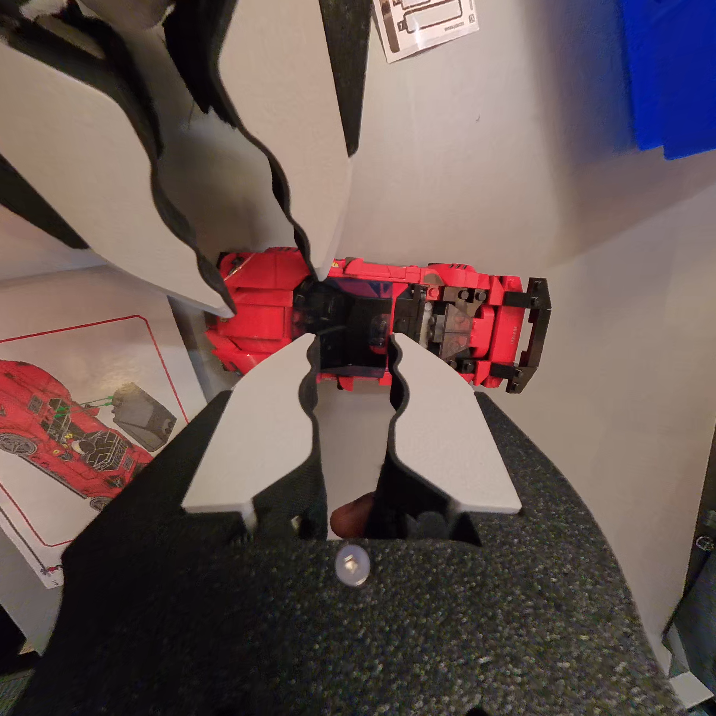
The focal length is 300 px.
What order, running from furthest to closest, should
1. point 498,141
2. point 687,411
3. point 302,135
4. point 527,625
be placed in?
point 687,411
point 498,141
point 302,135
point 527,625

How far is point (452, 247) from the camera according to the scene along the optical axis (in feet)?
0.603

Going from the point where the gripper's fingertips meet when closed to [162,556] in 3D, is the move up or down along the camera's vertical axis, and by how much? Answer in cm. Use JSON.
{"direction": "down", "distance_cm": 4.4}

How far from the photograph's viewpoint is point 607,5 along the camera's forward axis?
165 mm

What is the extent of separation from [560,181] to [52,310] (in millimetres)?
290

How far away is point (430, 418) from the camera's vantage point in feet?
0.276

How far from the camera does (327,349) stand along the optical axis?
0.480ft

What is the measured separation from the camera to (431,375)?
0.332 feet

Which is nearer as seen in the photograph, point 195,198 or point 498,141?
point 195,198

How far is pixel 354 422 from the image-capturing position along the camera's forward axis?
20.2cm

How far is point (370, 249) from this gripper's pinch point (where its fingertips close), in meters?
0.063

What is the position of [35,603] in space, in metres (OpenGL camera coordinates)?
(-0.202, -0.153, -0.188)

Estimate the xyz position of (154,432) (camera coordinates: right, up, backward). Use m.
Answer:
(-0.117, -0.043, -0.173)

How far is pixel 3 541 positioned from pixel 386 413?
9.27 inches

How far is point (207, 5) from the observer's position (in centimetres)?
6.3

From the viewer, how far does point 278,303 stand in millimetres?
146

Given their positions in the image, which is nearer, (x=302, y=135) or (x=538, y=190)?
(x=302, y=135)

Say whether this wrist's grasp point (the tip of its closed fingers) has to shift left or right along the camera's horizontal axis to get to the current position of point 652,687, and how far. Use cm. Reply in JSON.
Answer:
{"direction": "right", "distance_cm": 4.3}

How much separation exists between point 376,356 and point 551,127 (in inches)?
6.86

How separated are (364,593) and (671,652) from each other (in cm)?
60.4

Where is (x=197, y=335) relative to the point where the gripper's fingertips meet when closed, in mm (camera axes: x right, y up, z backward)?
(-87, 4, -23)

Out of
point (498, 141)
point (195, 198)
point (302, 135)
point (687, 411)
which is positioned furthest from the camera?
point (687, 411)

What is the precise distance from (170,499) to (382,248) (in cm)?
15.6

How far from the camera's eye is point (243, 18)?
0.062 m

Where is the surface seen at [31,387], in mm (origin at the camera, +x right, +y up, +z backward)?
(-166, -15, -153)

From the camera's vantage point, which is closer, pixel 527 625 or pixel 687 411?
pixel 527 625

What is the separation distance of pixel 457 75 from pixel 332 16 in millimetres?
132
